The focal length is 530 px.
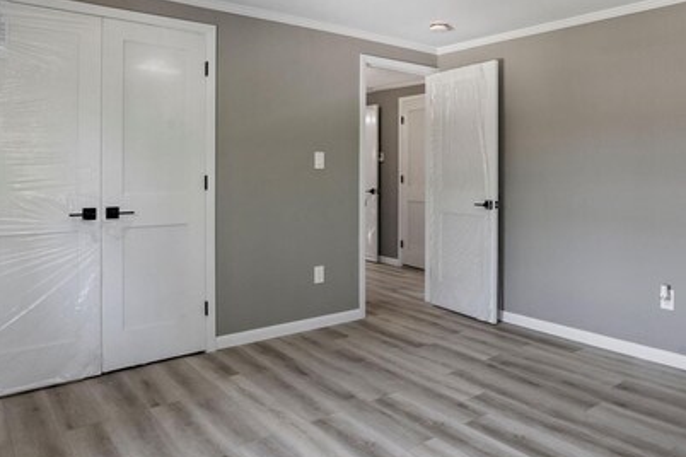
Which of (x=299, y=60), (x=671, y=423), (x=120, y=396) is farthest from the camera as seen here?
(x=299, y=60)

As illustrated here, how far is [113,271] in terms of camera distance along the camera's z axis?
3.48m

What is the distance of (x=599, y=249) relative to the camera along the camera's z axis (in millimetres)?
3674

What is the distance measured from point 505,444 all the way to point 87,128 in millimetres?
2869

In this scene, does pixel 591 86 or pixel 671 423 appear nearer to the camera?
pixel 671 423

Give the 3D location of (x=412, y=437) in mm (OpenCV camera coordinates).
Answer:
(338, 986, 2591)

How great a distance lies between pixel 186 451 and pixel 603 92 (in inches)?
133

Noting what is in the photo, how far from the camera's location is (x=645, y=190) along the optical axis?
338cm

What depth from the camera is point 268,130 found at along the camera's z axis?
157 inches

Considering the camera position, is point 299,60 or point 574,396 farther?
point 299,60

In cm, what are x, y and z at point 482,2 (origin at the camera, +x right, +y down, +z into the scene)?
(94, -153, 343)

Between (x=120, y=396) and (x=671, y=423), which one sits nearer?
(x=671, y=423)

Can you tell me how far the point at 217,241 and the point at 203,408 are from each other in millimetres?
1207

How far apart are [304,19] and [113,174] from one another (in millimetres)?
1767

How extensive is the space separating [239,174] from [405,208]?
3.39m

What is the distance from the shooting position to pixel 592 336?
12.3 feet

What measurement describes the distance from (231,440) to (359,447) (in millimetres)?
604

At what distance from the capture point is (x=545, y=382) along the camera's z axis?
10.3 feet

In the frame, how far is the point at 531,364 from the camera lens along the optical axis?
3.45 metres

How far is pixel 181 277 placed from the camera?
3.71 meters

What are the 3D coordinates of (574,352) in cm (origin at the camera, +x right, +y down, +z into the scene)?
(162, 86, 365)

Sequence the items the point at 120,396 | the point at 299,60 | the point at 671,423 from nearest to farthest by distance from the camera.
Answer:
the point at 671,423 → the point at 120,396 → the point at 299,60

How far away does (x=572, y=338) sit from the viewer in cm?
389
